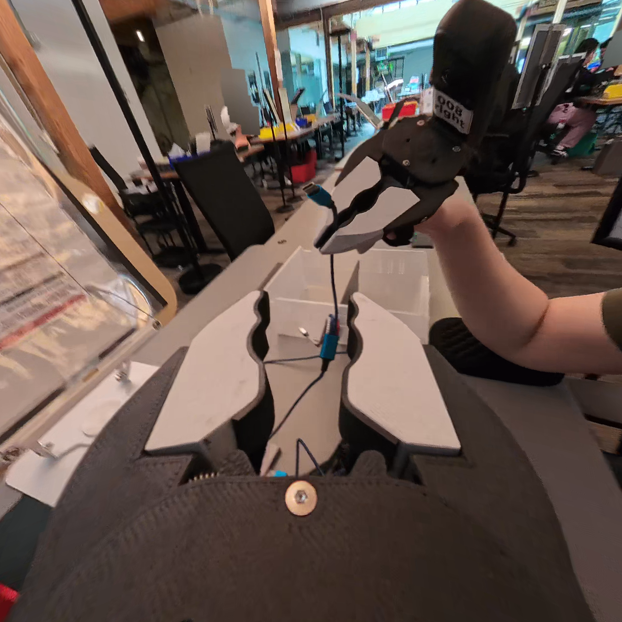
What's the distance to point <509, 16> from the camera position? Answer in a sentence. It's about 5.8 inches away.
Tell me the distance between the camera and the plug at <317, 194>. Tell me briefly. 6.8 inches or so.
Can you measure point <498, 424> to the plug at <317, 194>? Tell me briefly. Around 6.1 inches.
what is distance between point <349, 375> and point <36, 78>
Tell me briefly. Estimated: 128.6 inches.
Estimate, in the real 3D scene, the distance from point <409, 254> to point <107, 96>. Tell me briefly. Just about 233.0 inches.
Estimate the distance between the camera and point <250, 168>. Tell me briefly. 196.4 inches, roughly.
